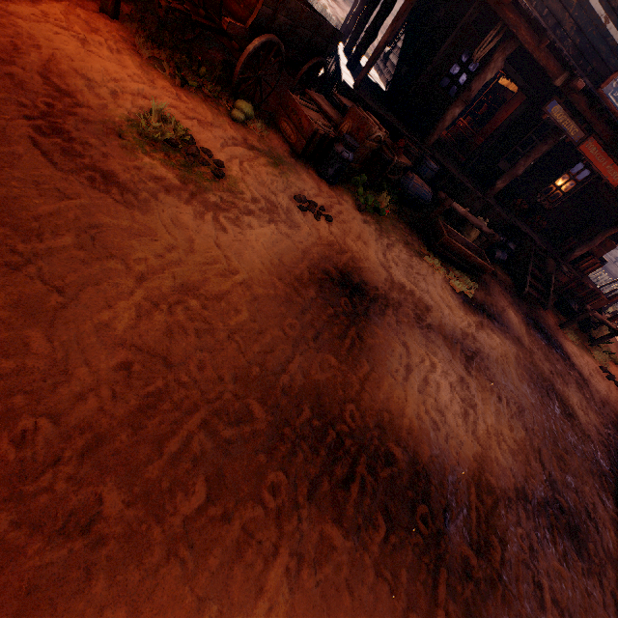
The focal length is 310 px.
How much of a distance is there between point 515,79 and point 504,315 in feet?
20.7

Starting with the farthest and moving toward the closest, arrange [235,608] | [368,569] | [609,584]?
[609,584]
[368,569]
[235,608]

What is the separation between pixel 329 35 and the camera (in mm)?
5977

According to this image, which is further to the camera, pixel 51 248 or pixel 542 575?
pixel 542 575

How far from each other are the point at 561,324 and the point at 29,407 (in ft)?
37.6

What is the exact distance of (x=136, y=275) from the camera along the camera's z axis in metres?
2.41

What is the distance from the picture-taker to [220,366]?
2354 mm

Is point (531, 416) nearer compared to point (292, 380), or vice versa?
point (292, 380)

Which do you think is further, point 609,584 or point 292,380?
point 609,584

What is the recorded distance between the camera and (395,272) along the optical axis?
4.99 meters

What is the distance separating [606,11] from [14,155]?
38.9ft

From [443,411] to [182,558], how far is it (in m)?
2.97

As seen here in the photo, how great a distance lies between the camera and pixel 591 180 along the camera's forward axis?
9961 mm

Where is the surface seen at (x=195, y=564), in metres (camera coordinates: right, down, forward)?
(-0.59, 1.34, 1.62)

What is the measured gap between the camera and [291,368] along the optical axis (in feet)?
8.86

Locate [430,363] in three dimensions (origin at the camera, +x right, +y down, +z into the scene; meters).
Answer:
(1.57, 0.71, 4.01)

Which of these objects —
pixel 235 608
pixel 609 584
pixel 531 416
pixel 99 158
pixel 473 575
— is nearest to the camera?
pixel 235 608

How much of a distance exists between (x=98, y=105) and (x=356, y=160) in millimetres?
4172

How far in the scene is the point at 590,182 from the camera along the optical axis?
10.0m

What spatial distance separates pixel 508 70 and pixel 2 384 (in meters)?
11.3

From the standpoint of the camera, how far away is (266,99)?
6.41 m

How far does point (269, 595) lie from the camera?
1.71 m

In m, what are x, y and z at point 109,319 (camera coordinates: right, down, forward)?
(-1.35, 0.07, 2.10)
